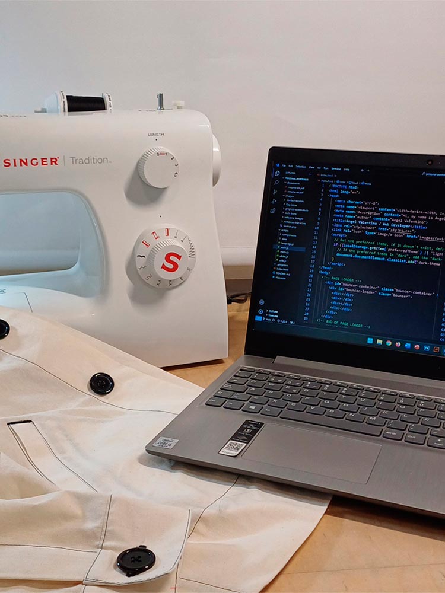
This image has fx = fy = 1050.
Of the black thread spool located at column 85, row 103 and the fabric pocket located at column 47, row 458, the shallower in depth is the fabric pocket.
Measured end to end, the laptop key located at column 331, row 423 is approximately 8.9 centimetres.
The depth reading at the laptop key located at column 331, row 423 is 92.0 centimetres.
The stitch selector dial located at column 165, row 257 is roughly 6.5 centimetres across.
